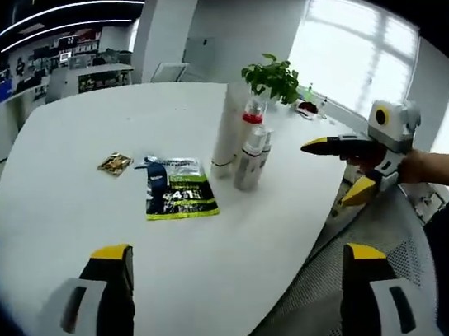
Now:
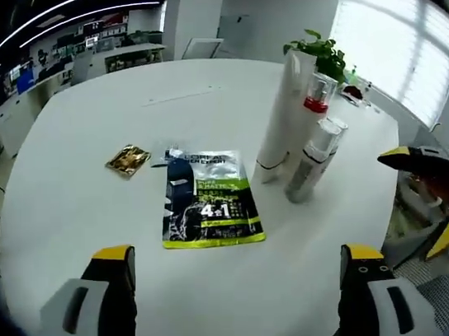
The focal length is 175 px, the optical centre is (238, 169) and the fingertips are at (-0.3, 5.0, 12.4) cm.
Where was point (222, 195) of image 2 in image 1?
[187, 185]
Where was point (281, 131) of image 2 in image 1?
[227, 138]
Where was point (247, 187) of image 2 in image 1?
[205, 180]
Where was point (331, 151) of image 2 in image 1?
[263, 148]
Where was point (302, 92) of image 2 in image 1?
[238, 110]
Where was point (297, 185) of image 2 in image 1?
[241, 176]
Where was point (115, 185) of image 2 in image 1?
[105, 183]
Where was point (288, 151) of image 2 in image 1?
[235, 153]
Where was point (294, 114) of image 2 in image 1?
[235, 125]
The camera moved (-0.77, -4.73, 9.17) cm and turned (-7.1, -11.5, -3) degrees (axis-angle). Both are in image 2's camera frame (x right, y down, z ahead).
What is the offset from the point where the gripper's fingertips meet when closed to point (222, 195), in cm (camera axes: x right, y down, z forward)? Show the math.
Match in image 1: (187, 185)
Lens distortion: small
Without the rotation = (187, 185) rotated by (7.1, 11.5, 3) degrees = (223, 161)
Disparity in y = 161 - 195 = -34 px
Pixels from centre = 161 - 169 = -8 px
Depth = (focal length · move down - pixels from centre · move ahead) / disparity = (175 · (-4.73) - (-8) · 9.17) / (-34) = (-827.75 - (-73.36)) / (-34) = -754.39 / (-34) = 22.2 cm
Right of the camera = (x - centre x) · depth / focal length = (222 - 238) · 22.2 / 175 = -2.0 cm
Down from the camera = (y - centre y) · depth / focal length = (195 - 169) · 22.2 / 175 = 3.3 cm
Offset = (right, down, depth) - fingertips = (-2.0, 3.3, 22.2) - (-0.3, 5.0, 12.4) = (-1.7, -1.7, 9.8) cm
If I closed now, would that point be between the fingertips? no
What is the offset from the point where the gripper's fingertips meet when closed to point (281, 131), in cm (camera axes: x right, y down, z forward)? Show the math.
Match in image 1: (227, 138)
Lens distortion: too large to triangulate
Estimated depth ≈ 20.1 cm
Right of the camera ≈ 5.1 cm
Down from the camera ≈ -4.5 cm
Offset = (right, down, depth) - fingertips = (5.1, -4.5, 20.1) - (-0.3, 5.0, 12.4) = (5.4, -9.5, 7.7) cm
If I closed now, would that point be between the fingertips? no
